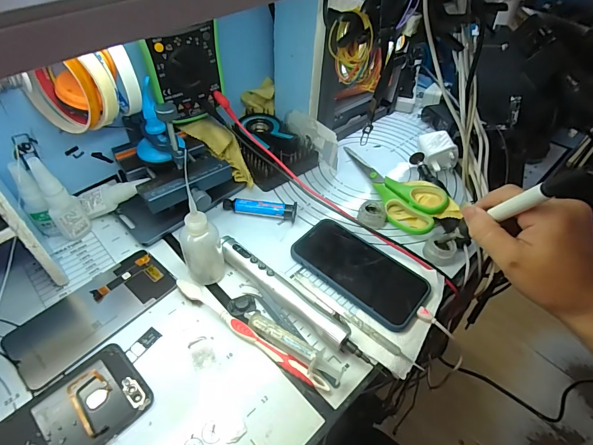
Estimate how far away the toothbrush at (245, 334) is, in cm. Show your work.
Edges: (176, 281), (329, 391)
Actual size across the line of sight ≈ 18.0 cm
Size in the image = √((329 - 176)² + (391 - 281)²) = 188 px
Focal length ≈ 350 px
Distance from the camera = focal length × actual size / size in the image = 350 × 18.0 / 188 = 33.5 cm
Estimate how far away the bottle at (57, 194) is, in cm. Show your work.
Edges: (32, 156), (81, 238)
Actual size across the line of sight ≈ 10.3 cm
Size in the image = √((81 - 32)² + (238 - 156)²) = 96 px
Distance from the camera = focal length × actual size / size in the image = 350 × 10.3 / 96 = 37.6 cm
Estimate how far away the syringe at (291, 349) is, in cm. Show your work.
Edges: (245, 316), (341, 377)
Actual size across the line of sight ≈ 10.6 cm
Size in the image = √((341 - 245)² + (377 - 316)²) = 114 px
Distance from the camera = focal length × actual size / size in the image = 350 × 10.6 / 114 = 32.5 cm
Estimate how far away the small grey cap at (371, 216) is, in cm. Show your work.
Edges: (357, 215), (386, 215)
Actual size across the line of sight ≈ 3.7 cm
Size in the image = 386 - 357 = 29 px
Distance from the camera = focal length × actual size / size in the image = 350 × 3.7 / 29 = 44.7 cm
